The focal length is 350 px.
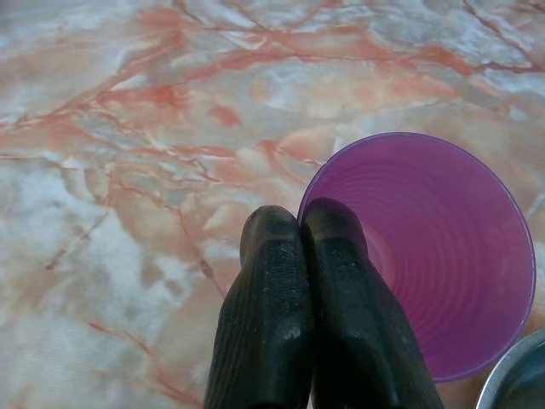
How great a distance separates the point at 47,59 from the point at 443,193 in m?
0.311

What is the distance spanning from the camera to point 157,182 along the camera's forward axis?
0.221m

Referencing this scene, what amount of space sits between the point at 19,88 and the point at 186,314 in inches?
8.60

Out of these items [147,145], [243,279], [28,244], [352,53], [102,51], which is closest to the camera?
[243,279]

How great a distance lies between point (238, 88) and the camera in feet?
0.946

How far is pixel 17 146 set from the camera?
0.731 ft

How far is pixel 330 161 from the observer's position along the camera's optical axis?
0.114m

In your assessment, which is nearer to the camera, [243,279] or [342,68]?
[243,279]

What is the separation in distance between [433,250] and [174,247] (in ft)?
0.444

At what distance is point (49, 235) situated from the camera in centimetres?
19.1

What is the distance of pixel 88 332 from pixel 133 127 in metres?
0.143

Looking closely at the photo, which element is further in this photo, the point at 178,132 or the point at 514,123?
the point at 514,123

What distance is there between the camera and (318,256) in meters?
0.072

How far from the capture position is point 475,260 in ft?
0.425

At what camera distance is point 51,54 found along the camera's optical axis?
0.282 metres

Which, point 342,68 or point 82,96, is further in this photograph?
point 342,68

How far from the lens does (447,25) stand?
0.416 m

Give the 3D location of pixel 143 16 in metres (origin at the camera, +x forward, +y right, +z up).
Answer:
(0.334, -0.130, 0.185)

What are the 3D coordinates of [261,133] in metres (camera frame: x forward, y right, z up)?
(0.261, -0.012, 0.054)

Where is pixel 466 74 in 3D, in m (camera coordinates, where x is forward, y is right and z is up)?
(0.353, 0.195, 0.135)

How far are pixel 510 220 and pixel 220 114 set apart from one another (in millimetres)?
207

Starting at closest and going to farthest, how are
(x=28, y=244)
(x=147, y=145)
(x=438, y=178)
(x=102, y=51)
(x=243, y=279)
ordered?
1. (x=243, y=279)
2. (x=438, y=178)
3. (x=28, y=244)
4. (x=147, y=145)
5. (x=102, y=51)

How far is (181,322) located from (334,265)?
0.131 m
